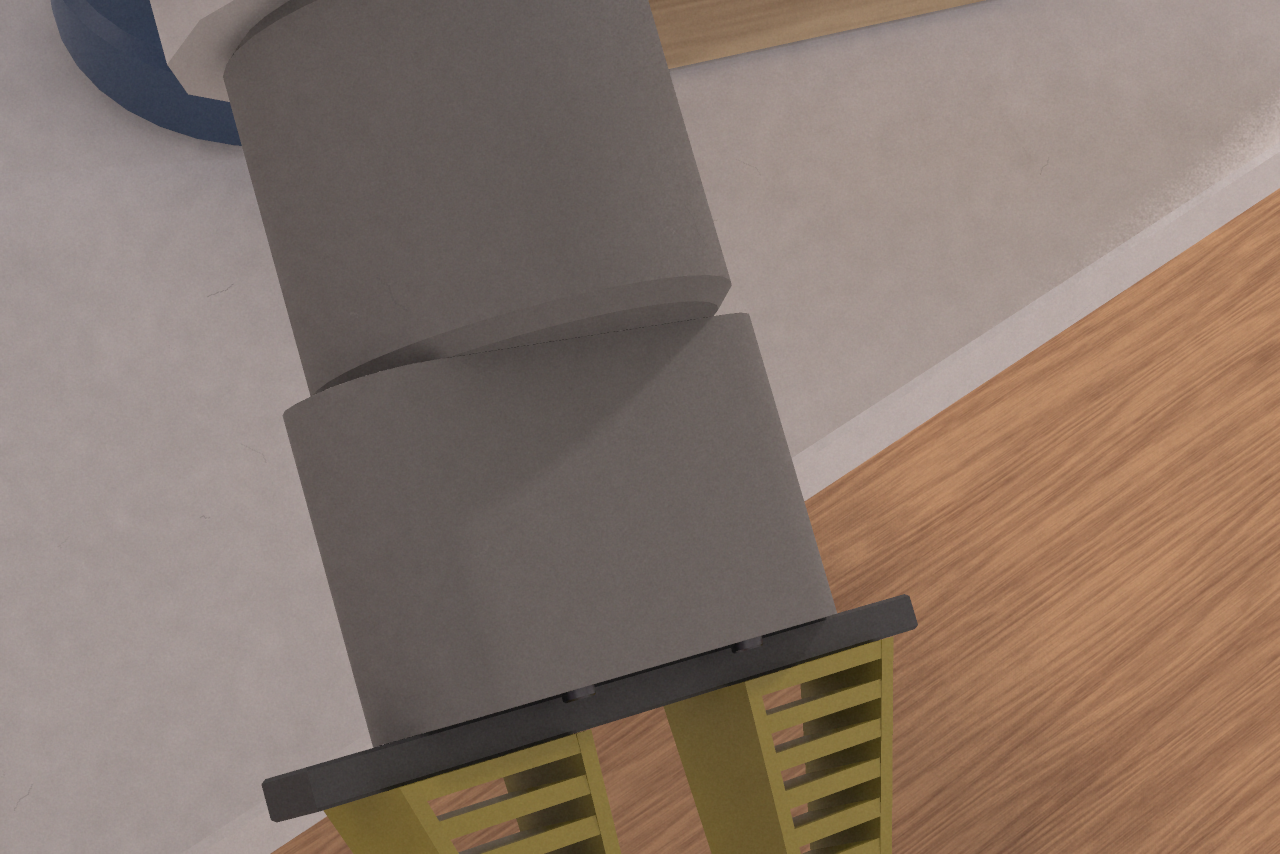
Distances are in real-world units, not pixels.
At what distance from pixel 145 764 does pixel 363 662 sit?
290mm

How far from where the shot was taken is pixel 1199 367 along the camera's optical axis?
158.9cm

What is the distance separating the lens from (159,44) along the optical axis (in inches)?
27.06

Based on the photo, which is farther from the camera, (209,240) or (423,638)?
(209,240)

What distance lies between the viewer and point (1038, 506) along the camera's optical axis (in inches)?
59.73

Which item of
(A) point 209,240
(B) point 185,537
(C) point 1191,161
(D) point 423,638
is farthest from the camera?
(C) point 1191,161

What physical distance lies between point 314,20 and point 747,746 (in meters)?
0.125

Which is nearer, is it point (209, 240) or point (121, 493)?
point (121, 493)

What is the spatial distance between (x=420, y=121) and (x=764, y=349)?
36.4cm

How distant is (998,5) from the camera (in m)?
0.769

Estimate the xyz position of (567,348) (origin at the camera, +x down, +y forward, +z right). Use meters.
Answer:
(-0.011, 0.343, -0.011)

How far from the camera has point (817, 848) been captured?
0.377m

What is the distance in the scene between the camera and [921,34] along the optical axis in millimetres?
759

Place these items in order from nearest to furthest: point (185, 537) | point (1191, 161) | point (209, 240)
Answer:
point (185, 537)
point (209, 240)
point (1191, 161)

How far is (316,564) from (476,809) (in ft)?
1.058

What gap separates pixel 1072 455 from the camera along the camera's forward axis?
1541mm

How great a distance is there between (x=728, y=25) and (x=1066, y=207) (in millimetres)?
119

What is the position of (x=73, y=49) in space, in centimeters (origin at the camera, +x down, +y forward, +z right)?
(-11.5, 71.6, -17.2)

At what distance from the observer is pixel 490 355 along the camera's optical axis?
33.3cm

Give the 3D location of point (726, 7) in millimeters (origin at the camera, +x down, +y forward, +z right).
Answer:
(-129, 724, 27)

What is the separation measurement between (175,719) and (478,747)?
299 mm

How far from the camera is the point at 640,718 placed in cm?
141.3
